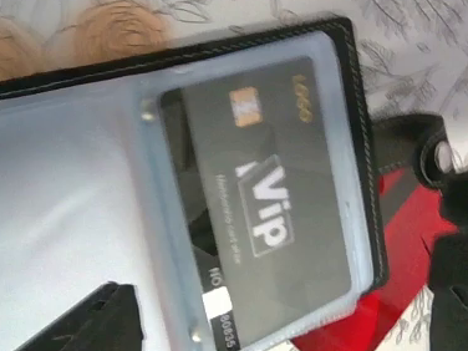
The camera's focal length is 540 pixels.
Query: How long is the black credit card at (243,120) in actual size?
A: 8.4 centimeters
B: 5.5 centimeters
Result: A
Query: Tell me the distance between the card holder at (163,173) and the black credit card at (243,120).
A: 5.3 centimeters
B: 2.9 centimeters
C: 0.9 centimeters
D: 1.6 centimeters
Result: B
Query: Please report the distance between the lens and the card holder at (163,173).
A: 15.2 centimeters
B: 8.4 centimeters
Result: A
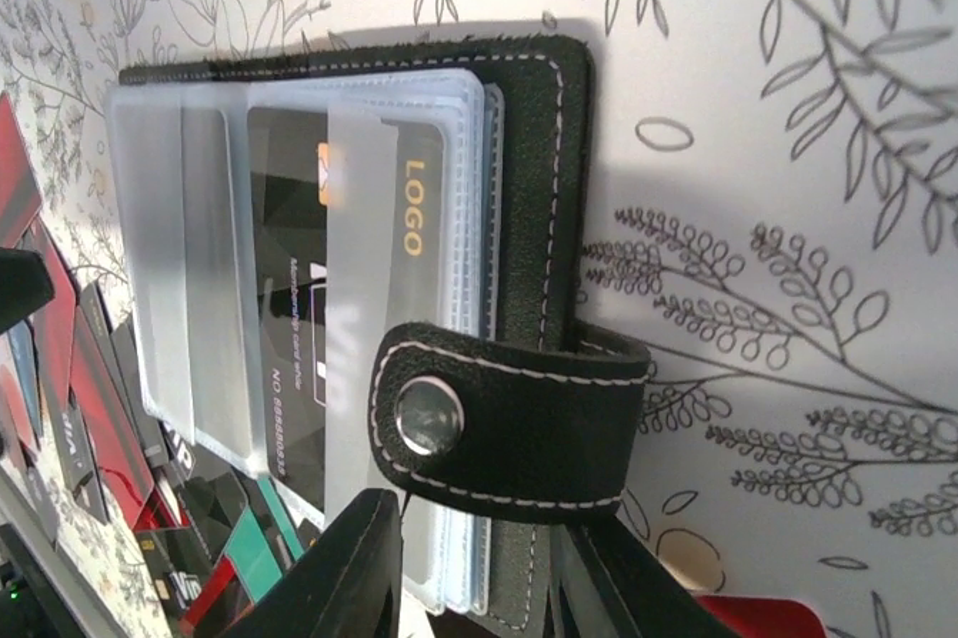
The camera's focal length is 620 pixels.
Query: How long is the strap in actual size?
A: 1.8 centimeters
B: 3.2 centimeters
C: 10.1 centimeters
D: 5.7 centimeters
Result: B
Query: Tell me the distance between the strap at (504,420) and the black VIP credit card at (289,146).
A: 7.3 centimeters
B: 4.5 centimeters
C: 2.7 centimeters
Result: A
Query: Please report the distance between the lens and the card holder at (537,67).
A: 4.7 centimeters
B: 8.5 centimeters
C: 15.3 centimeters
Result: B
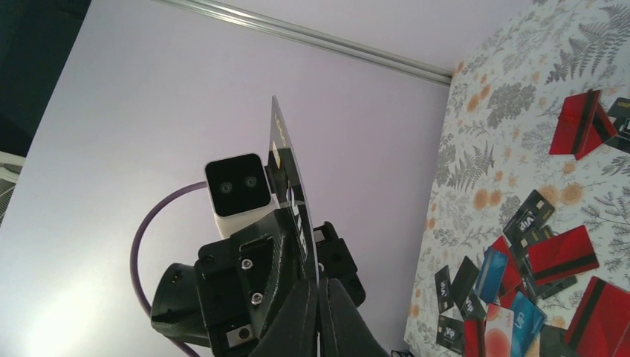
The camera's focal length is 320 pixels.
Query: How long is the red card at (563,256) in actual size?
A: 4.9 centimeters
B: 8.0 centimeters
Result: B
Query: Tell me the distance between the black VIP card at (443,275) and the red card at (563,256).
A: 28.0 centimeters
B: 9.9 centimeters
C: 5.9 centimeters
D: 16.6 centimeters
Result: A
Query: Please report the distance between the lens and the red card at (563,256).
A: 74.7 centimeters
B: 39.5 centimeters
Result: B
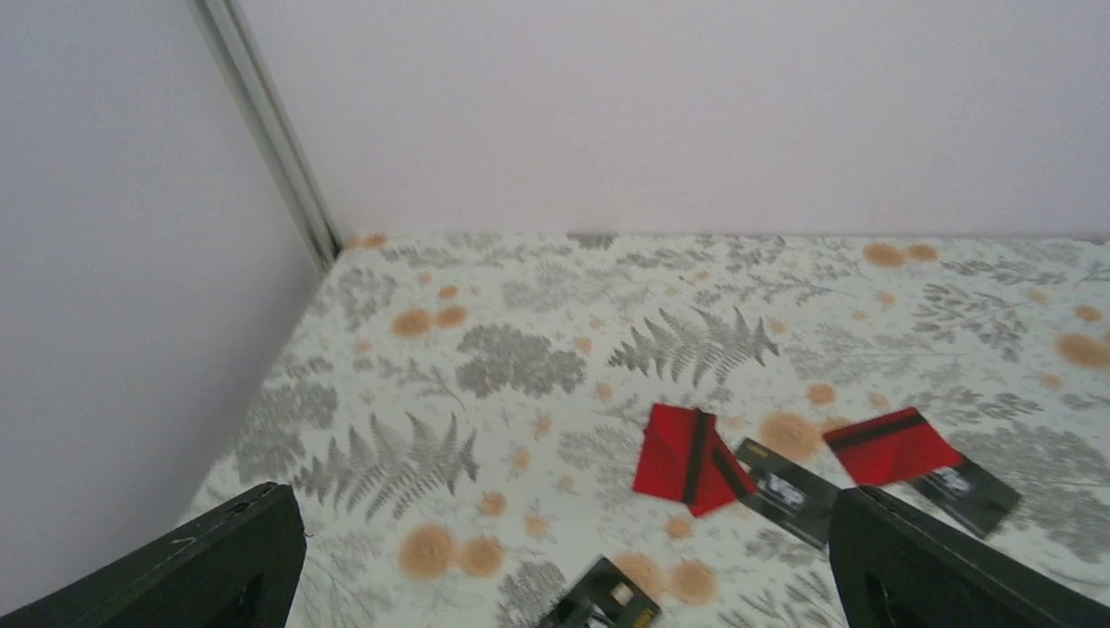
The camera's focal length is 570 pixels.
Query: Tell me the distance between the black card at (792,500) and the red card at (888,448).
A: 9.3 centimeters
B: 4.4 centimeters
Result: A
Query: Please report the distance between the lens and the black card at (792,500).
A: 108.4 centimeters
B: 41.0 centimeters
C: 66.7 centimeters
Result: B
